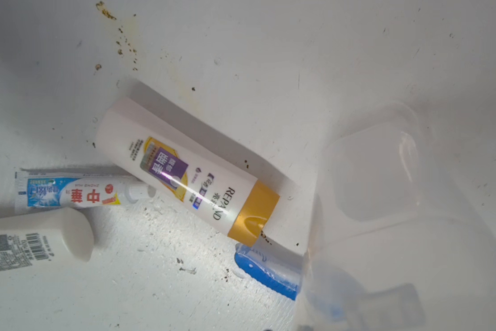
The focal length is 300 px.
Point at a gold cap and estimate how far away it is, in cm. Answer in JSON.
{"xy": [260, 204], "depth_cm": 19.5}
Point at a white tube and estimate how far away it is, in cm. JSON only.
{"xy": [144, 144], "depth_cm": 18.9}
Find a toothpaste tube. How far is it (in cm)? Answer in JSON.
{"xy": [45, 189], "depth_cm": 21.6}
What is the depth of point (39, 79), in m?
0.208
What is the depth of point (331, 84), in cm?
19.5
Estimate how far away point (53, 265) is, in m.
0.234
